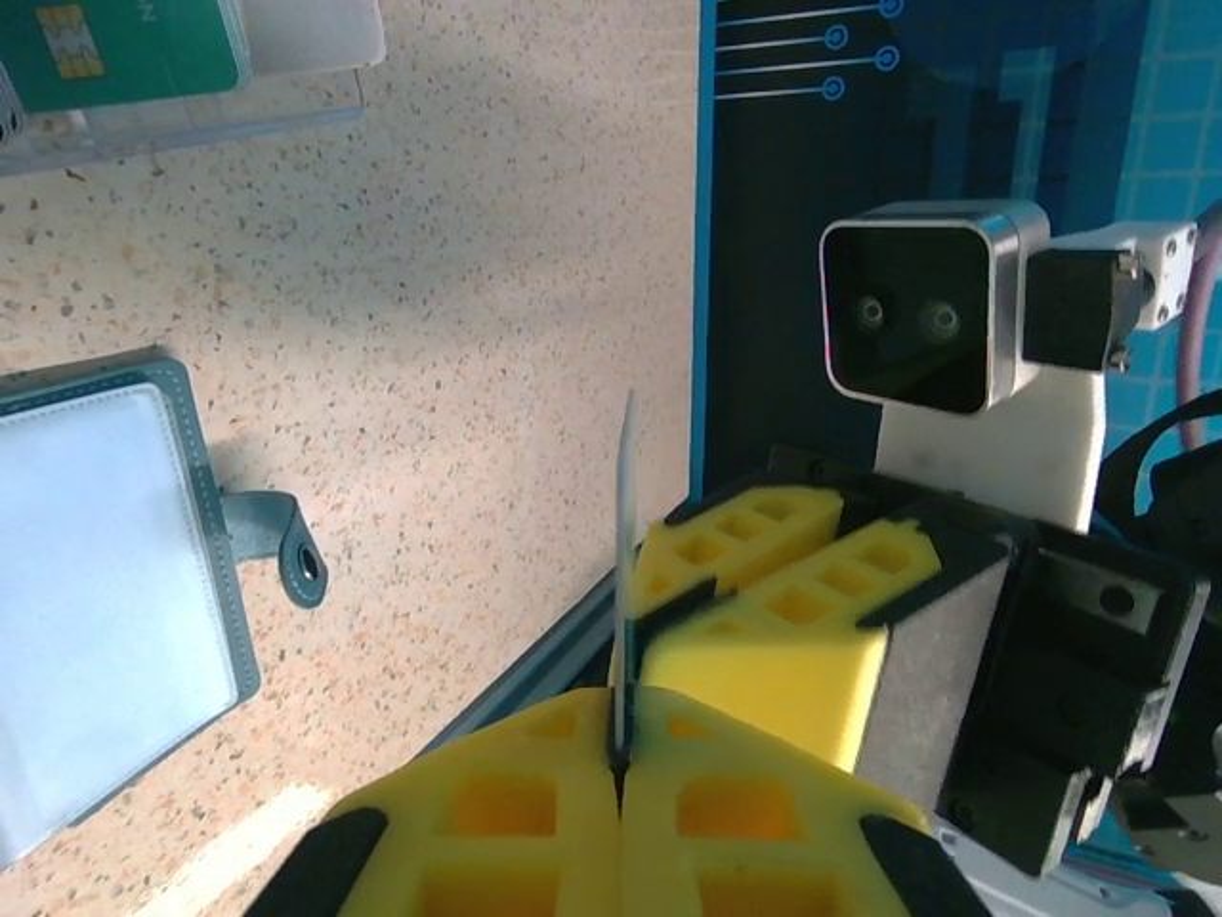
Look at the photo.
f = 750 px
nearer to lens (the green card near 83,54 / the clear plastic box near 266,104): The green card.
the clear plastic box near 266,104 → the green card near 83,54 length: 9.5 cm.
